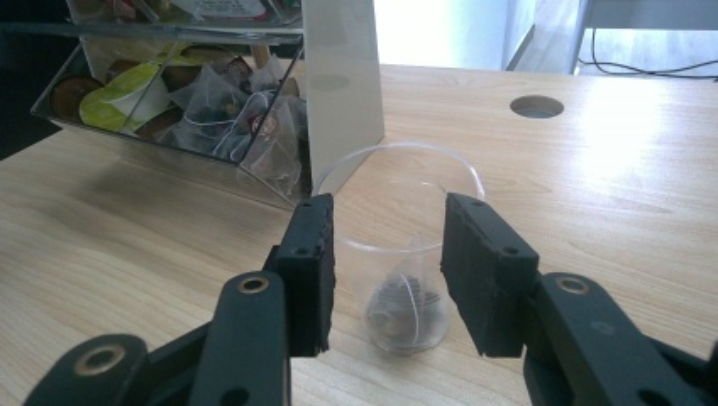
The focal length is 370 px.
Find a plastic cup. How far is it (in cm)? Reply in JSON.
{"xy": [410, 325], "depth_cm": 17.0}
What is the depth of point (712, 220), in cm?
23.4
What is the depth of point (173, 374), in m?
0.063
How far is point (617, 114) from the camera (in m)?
0.343
